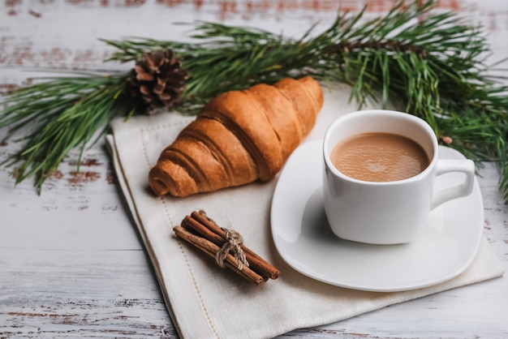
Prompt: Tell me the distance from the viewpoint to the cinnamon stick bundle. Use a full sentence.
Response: Measured from the camera, the cinnamon stick bundle is 0.704 metres away.

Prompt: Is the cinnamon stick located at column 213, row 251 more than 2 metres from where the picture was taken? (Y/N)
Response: N

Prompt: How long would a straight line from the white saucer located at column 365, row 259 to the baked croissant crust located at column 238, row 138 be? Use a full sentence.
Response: The estimated distance from the baked croissant crust located at column 238, row 138 to the white saucer located at column 365, row 259 is 0.139 metres.

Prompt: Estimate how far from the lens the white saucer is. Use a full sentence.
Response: Seen from the camera, the white saucer lies at a depth of 0.683 metres.

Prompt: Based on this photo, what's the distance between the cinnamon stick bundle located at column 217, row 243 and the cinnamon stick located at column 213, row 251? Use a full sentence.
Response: Measured point to point, the cinnamon stick bundle located at column 217, row 243 and the cinnamon stick located at column 213, row 251 are 0.007 metres apart.

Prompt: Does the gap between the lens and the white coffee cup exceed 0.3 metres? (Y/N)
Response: Y

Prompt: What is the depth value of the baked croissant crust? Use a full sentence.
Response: The baked croissant crust is at a depth of 0.748 metres.

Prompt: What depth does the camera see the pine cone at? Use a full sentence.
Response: From where the picture was taken, the pine cone is about 0.804 metres away.

